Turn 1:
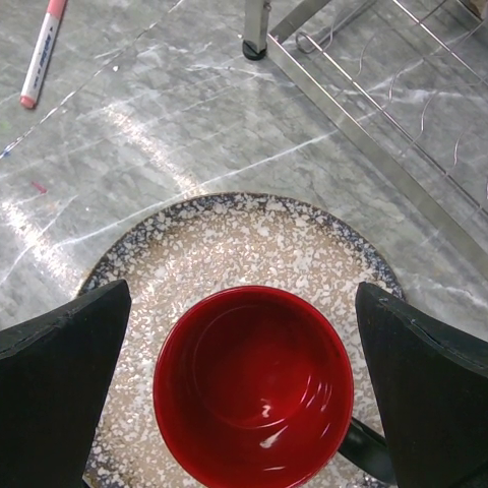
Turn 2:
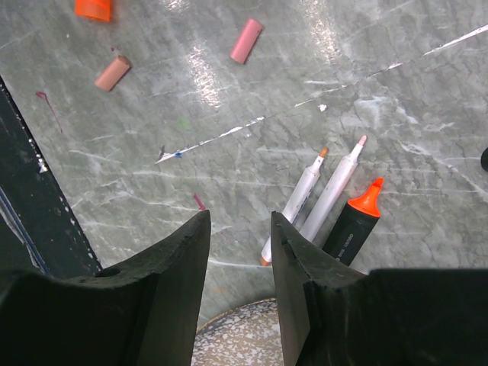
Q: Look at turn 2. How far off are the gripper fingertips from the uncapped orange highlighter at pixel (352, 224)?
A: Around 0.118 m to the uncapped orange highlighter at pixel (352, 224).
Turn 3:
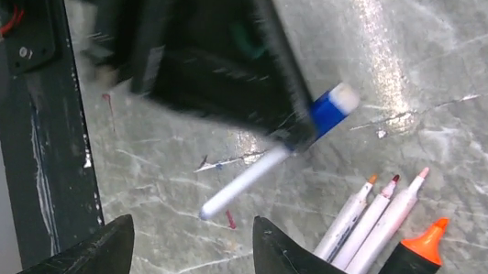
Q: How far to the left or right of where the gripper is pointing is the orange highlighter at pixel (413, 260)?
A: 0.140 m right, approximately.
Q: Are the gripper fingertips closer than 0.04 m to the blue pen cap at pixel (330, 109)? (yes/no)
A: no
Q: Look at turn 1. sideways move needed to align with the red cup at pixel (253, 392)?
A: Best guess: 0.004 m right.
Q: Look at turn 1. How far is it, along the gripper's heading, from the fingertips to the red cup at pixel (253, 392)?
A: 0.023 m forward.
